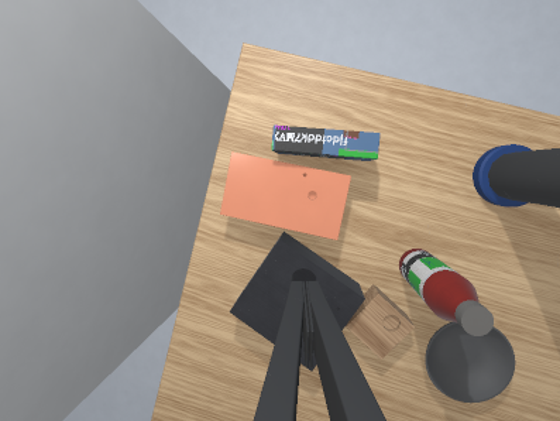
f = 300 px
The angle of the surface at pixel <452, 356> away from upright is 90°.
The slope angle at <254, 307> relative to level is 0°.
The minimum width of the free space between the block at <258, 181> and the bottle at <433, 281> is 11 centimeters.
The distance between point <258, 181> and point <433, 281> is 26 centimeters.
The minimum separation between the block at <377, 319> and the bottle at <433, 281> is 4 centimeters.
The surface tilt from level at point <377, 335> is 1°.
